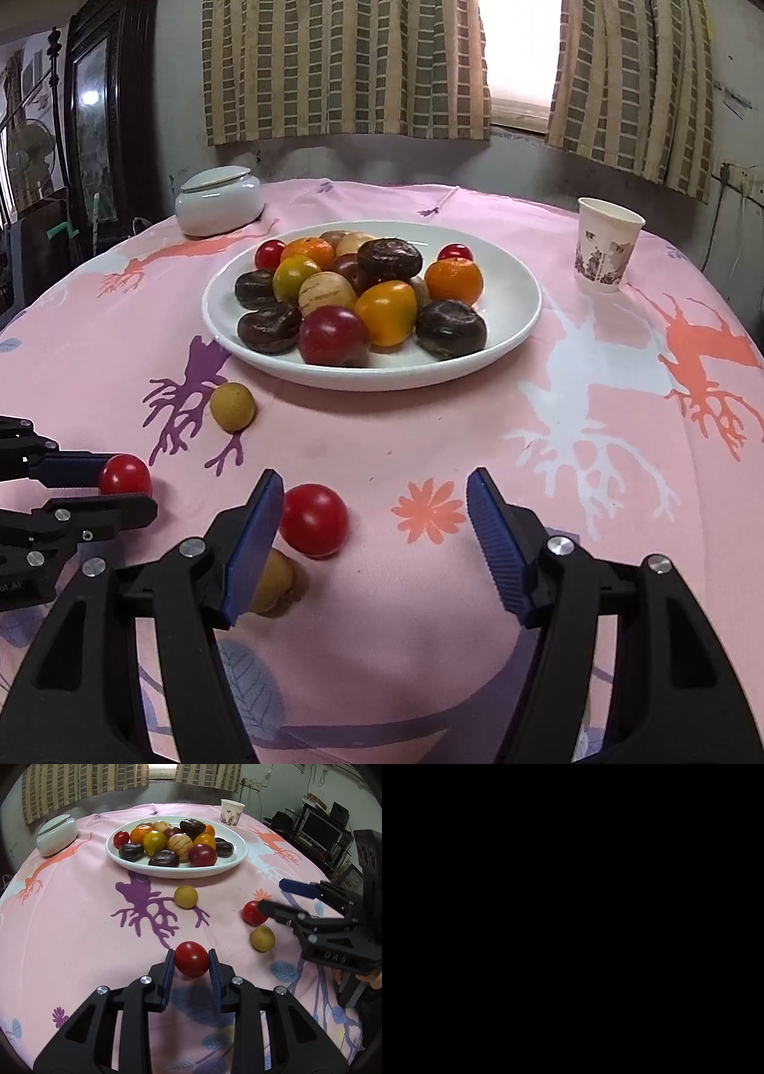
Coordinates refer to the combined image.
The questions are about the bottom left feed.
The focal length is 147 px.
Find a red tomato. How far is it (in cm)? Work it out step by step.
Location: (191, 963)
Opposite edges: (173, 959), (209, 959)
Apparent span = 209 − 173 = 36 px
Physical span ≈ 2.7 cm
Distance from the camera = focal length × physical span / apparent span = 147 × 2.7 / 36 = 11.0 cm
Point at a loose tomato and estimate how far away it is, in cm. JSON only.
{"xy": [254, 913], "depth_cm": 15.3}
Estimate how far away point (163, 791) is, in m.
0.708
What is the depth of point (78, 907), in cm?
15.0
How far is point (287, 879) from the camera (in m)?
0.159
